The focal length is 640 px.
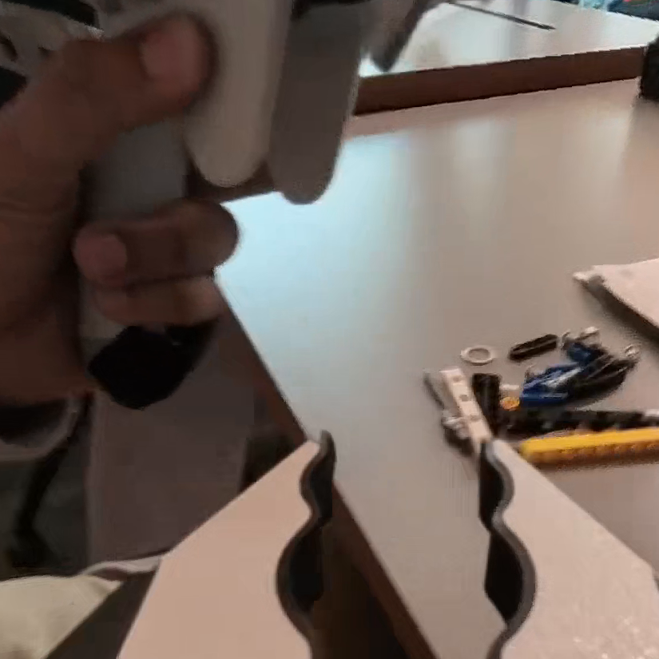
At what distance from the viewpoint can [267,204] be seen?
556mm

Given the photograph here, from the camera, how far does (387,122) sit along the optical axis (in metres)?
0.734

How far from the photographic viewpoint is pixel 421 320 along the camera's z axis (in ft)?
1.251

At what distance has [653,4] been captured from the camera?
322.0 centimetres

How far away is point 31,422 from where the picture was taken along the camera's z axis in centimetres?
23.9

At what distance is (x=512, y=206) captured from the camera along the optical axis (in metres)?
0.525

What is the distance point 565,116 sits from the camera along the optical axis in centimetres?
73.3

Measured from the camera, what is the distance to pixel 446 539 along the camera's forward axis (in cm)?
23.2

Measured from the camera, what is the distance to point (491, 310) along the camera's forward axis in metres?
0.387
